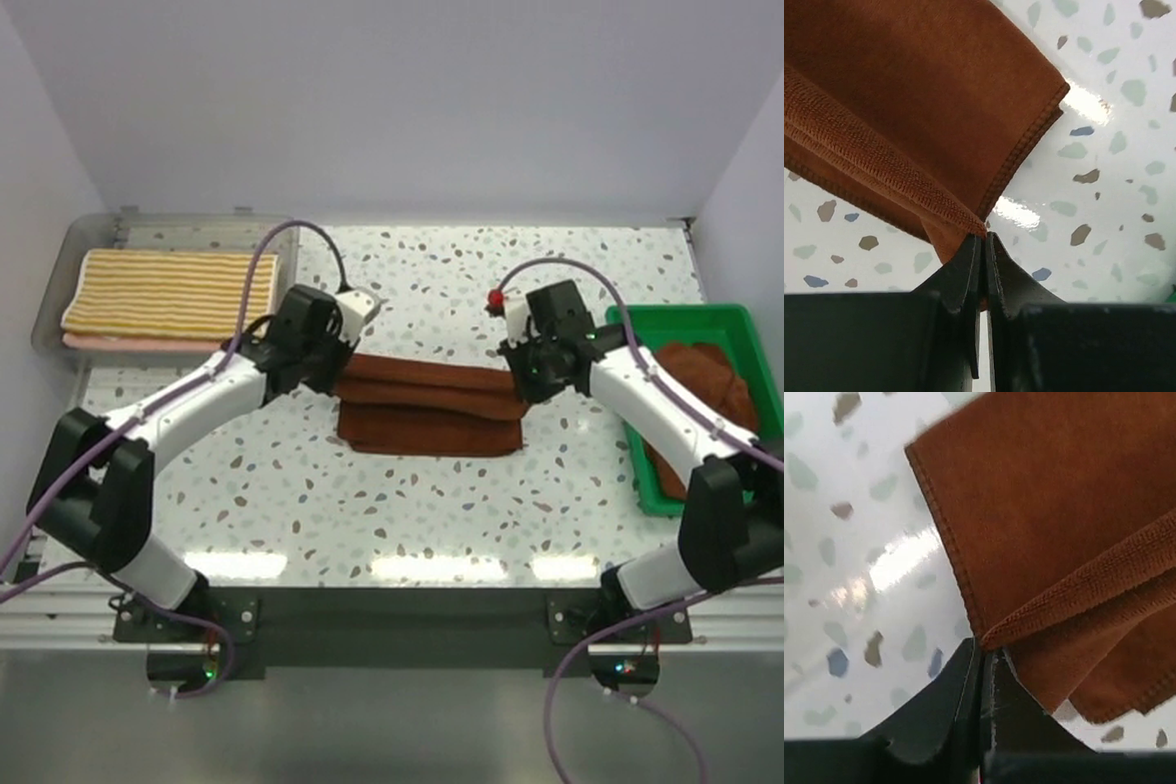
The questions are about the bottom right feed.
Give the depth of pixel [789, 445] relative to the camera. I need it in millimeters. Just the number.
236
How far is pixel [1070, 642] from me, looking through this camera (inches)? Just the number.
5.7
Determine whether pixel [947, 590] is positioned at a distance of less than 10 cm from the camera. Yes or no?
no
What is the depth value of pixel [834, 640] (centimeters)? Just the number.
25.0
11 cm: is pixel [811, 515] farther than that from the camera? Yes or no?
yes
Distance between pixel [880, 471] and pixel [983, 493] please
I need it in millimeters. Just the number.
61
